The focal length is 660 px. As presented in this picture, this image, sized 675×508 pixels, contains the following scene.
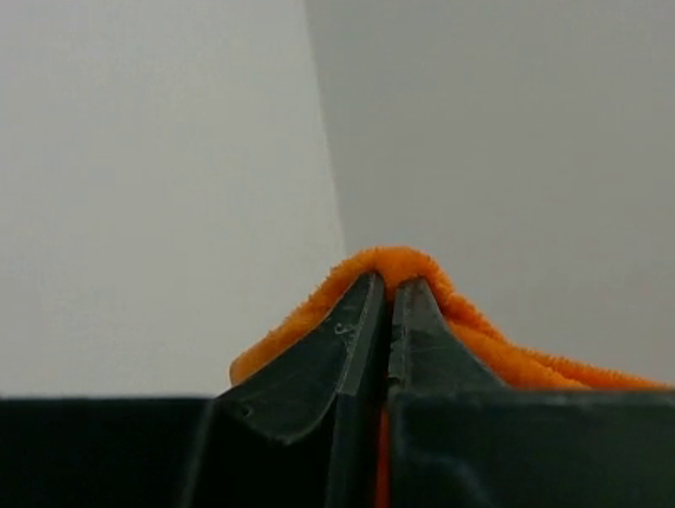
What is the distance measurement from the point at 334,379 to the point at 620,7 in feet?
1.884

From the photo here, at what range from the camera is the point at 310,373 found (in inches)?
3.55

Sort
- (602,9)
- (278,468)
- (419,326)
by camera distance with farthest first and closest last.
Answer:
1. (602,9)
2. (419,326)
3. (278,468)

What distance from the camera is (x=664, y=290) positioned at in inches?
22.04

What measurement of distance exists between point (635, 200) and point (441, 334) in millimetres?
532

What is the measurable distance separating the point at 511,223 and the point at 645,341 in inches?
6.39

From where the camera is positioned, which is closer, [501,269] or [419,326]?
[419,326]

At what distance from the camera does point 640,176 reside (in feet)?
1.832

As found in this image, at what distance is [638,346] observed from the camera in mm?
573

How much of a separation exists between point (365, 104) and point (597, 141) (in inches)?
9.19

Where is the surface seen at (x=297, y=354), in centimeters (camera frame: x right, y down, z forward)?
(-0.6, 1.5, 9.9)

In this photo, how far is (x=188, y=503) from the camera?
35 mm

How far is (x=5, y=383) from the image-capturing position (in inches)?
13.75

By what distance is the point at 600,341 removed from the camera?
58.8 cm

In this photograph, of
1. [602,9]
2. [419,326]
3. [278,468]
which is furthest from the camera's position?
[602,9]

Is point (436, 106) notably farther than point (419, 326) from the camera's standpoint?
Yes

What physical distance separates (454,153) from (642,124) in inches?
6.94

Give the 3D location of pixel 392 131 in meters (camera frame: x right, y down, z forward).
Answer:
(0.056, -0.125, 0.655)

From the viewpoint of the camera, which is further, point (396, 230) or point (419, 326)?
point (396, 230)

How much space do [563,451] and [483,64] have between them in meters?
0.621

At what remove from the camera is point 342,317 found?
114mm

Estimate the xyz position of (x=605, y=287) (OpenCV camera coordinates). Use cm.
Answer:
(24.6, 3.1, 58.2)

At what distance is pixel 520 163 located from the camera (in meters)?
0.605
